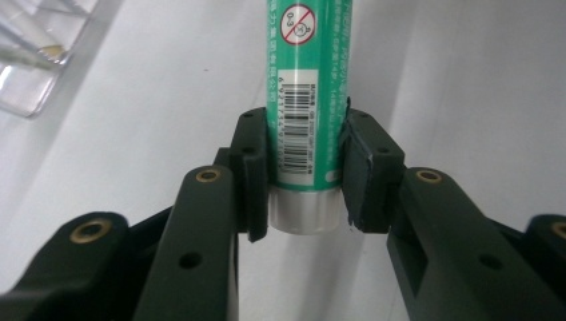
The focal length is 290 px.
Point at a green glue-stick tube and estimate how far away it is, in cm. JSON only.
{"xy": [309, 23], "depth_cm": 7.3}
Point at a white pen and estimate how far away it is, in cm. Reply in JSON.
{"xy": [15, 15], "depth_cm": 17.0}
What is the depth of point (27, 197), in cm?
17.7
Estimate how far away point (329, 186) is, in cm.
8.8
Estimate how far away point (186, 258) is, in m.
0.050
